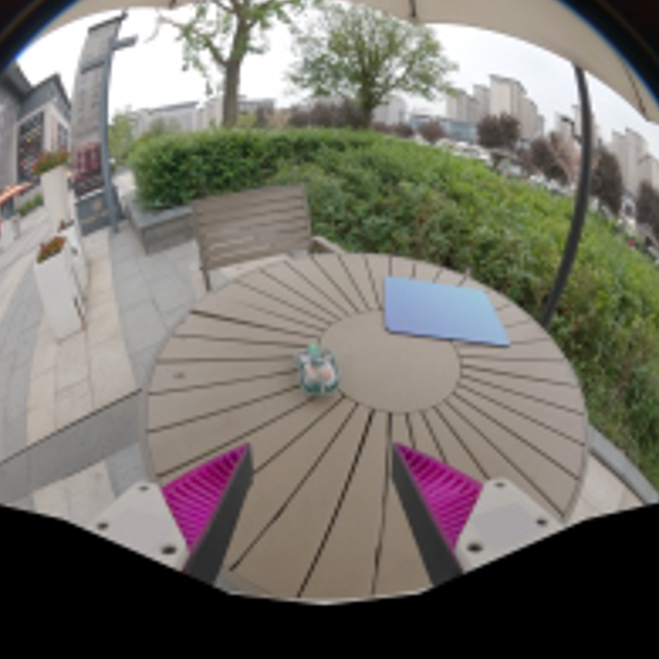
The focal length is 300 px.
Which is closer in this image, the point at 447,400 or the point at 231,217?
the point at 447,400

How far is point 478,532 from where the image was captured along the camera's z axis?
68 millimetres

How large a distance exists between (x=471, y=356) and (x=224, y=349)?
430mm

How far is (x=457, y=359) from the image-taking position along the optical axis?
478 mm

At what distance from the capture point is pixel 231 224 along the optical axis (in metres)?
1.068

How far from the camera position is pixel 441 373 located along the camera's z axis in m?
0.452

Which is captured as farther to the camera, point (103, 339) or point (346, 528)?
point (103, 339)

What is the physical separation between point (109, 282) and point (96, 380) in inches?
54.34

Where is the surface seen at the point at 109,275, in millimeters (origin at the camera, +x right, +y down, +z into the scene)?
(-2229, -569, 2352)

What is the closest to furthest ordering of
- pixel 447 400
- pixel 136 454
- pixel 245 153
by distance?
pixel 447 400 < pixel 136 454 < pixel 245 153

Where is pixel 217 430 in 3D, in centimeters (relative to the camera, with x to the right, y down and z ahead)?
(-14.5, 13.1, 35.0)

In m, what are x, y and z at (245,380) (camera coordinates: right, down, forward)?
(-0.126, 0.075, 0.426)

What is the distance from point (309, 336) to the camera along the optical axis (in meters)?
0.514

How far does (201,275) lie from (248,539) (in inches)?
36.39

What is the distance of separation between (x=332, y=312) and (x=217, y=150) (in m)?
3.233

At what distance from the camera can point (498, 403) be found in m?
0.400

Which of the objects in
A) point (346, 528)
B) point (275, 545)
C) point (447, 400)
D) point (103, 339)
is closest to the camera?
point (275, 545)

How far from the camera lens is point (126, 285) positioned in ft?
7.128

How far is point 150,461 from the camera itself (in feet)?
0.974

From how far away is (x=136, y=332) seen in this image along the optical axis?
1.677 meters

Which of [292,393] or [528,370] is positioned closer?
[292,393]

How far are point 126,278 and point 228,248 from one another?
193.2 cm

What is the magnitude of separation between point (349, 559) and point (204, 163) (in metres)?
3.574
